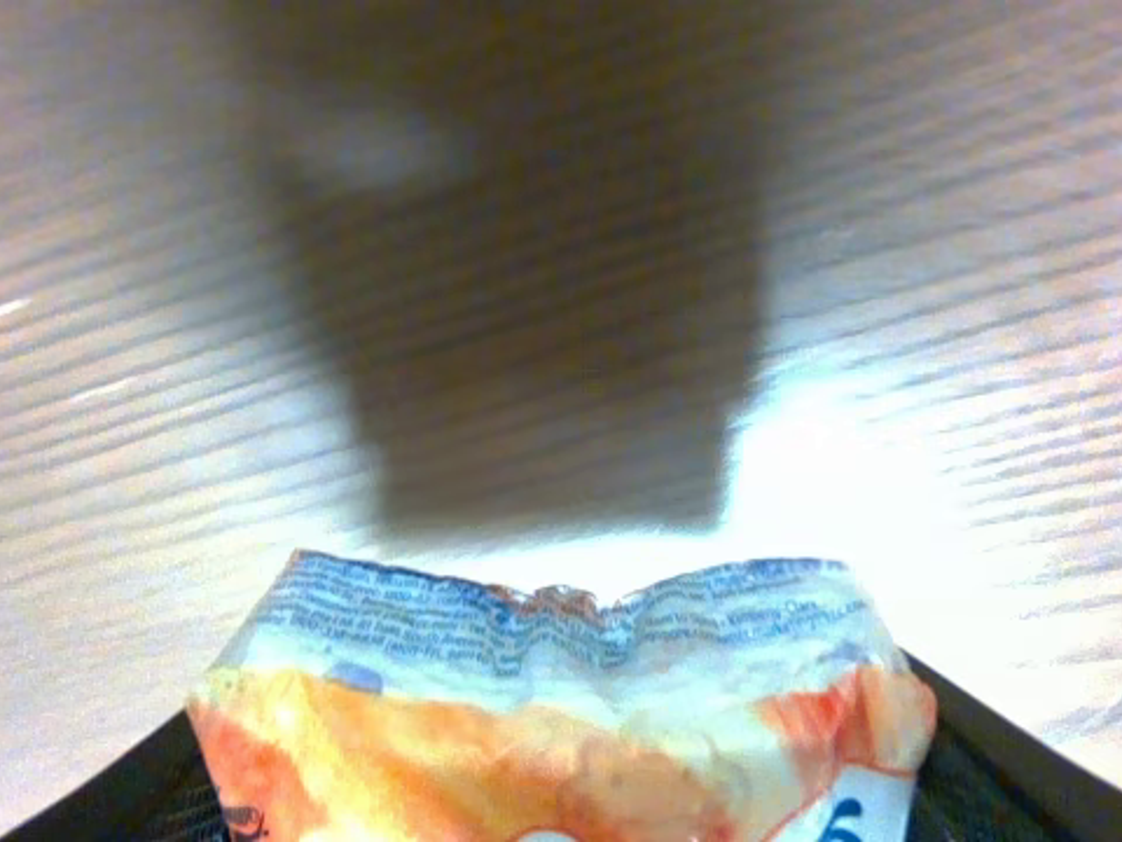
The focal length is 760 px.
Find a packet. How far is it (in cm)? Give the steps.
Location: (557, 688)
Opposite edges: (190, 696), (933, 696)
Span in the image = 933 - 190 = 743 px
Actual span: about 7.2 cm
Distance = focal length * actual span / span in the image = 760 * 7.2 / 743 = 7.4 cm
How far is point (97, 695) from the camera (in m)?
0.158
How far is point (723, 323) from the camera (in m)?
0.109
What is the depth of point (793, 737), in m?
0.068
